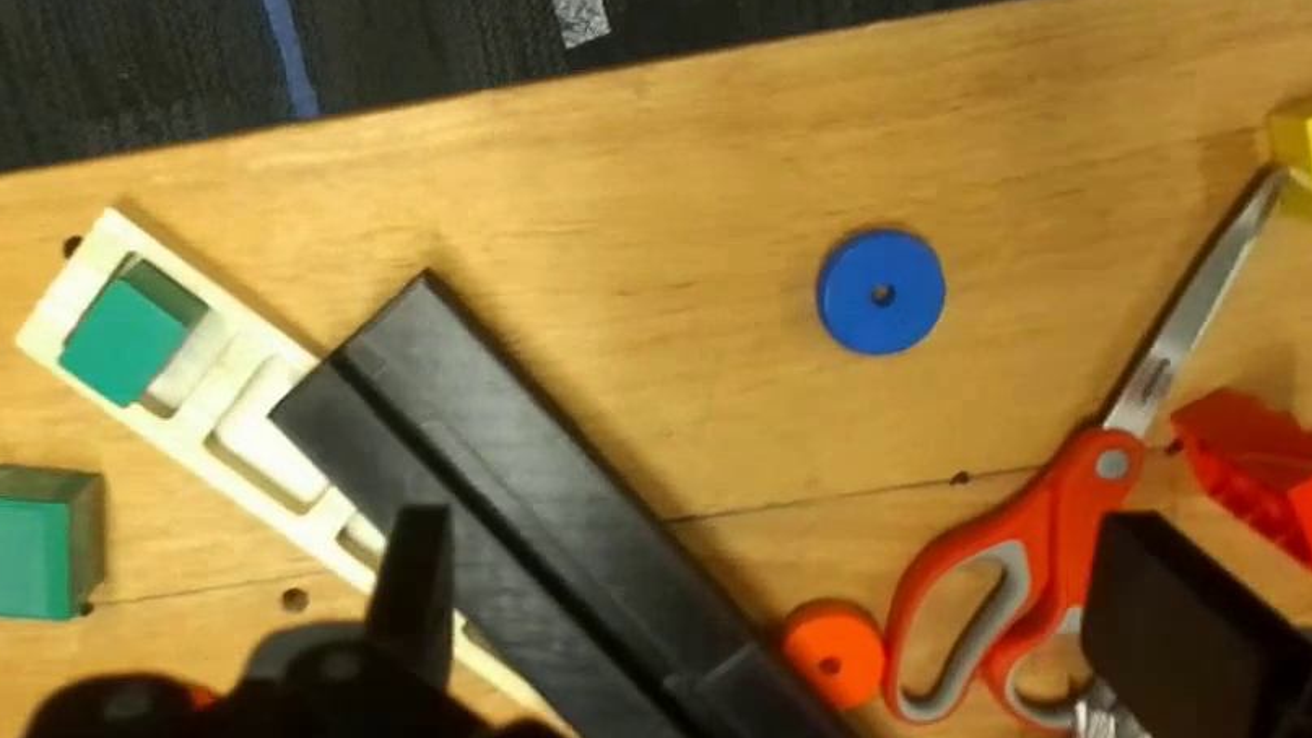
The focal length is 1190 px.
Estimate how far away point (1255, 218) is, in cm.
35.3
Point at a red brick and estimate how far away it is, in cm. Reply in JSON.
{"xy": [1285, 477], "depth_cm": 32.9}
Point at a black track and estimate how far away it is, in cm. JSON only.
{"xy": [547, 533], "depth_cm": 36.9}
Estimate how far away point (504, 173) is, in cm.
35.9
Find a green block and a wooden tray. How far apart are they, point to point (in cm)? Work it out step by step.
Green block: at (127, 337), depth ~ 34.0 cm
Wooden tray: at (221, 369), depth ~ 36.9 cm
Gap across the image ~ 2.1 cm
Depth gap = 36.9 - 34.0 = 2.9 cm
Straight-line distance = sqrt(gap across the image**2 + depth gap**2) = sqrt(2.1**2 + 2.9**2) = 3.6 cm
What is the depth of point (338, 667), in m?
0.11
